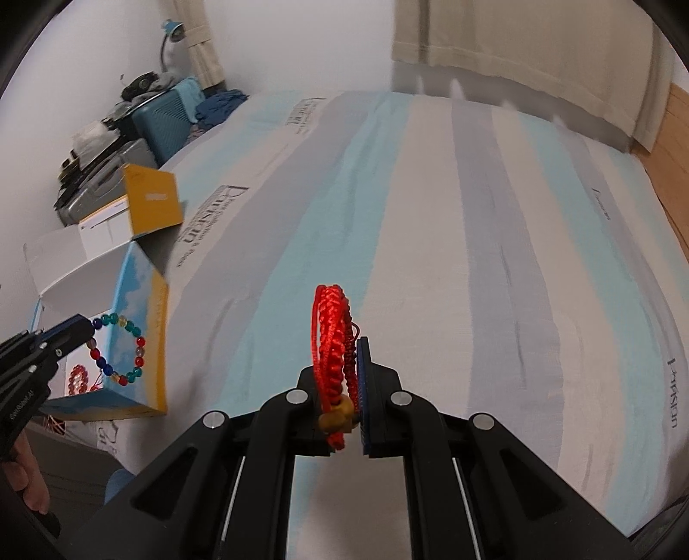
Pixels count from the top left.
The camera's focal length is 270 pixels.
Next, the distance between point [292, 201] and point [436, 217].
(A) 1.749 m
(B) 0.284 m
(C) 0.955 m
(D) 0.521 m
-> B
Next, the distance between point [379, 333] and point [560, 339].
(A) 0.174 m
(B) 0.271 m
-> B
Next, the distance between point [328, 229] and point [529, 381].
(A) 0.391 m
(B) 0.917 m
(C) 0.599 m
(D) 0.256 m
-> A
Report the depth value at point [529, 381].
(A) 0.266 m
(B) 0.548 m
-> A
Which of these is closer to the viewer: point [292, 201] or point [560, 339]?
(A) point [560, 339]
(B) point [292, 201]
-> A
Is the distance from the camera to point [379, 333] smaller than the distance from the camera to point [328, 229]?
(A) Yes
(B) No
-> A
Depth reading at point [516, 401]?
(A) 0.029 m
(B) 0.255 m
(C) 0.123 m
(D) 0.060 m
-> B
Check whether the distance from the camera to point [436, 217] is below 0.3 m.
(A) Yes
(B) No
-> B
